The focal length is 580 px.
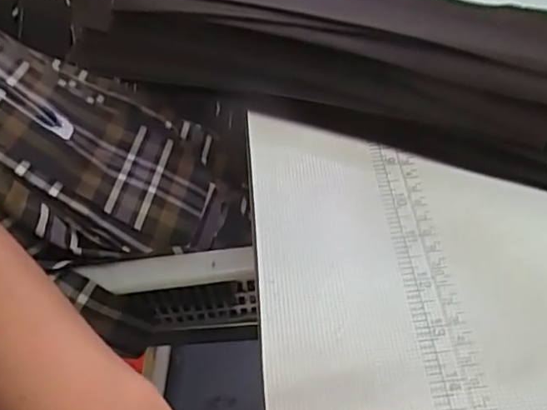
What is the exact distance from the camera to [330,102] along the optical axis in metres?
0.325

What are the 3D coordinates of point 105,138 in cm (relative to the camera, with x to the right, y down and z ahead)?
(-15.1, -5.9, 53.5)

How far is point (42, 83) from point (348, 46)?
1.039 feet

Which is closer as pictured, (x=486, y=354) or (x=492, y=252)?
(x=486, y=354)

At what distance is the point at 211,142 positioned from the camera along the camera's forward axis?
61.8 centimetres

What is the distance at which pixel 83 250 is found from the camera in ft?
1.385

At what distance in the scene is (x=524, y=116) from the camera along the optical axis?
29.5 cm

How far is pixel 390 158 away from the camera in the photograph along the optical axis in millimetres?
319

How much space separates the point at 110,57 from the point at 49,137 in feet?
0.459

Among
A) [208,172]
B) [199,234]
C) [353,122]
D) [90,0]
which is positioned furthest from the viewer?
[208,172]

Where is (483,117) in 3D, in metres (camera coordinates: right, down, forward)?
(0.110, -0.046, 0.301)

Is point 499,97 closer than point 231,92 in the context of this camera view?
Yes

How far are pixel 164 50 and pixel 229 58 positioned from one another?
0.051 meters

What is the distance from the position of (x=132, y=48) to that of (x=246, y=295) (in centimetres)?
22.1

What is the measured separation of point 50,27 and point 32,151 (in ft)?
0.808

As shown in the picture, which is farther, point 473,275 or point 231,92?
point 231,92

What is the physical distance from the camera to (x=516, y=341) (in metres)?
0.237

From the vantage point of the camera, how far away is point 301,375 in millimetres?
233

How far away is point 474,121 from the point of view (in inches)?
11.94

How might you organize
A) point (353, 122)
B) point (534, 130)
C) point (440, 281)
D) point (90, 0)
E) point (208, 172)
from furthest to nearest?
point (208, 172), point (90, 0), point (353, 122), point (534, 130), point (440, 281)

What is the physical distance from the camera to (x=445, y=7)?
14.67 inches

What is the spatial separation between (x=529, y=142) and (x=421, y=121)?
5.6 cm

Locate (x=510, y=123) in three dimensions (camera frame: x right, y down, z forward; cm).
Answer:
(12.2, -4.2, 29.7)
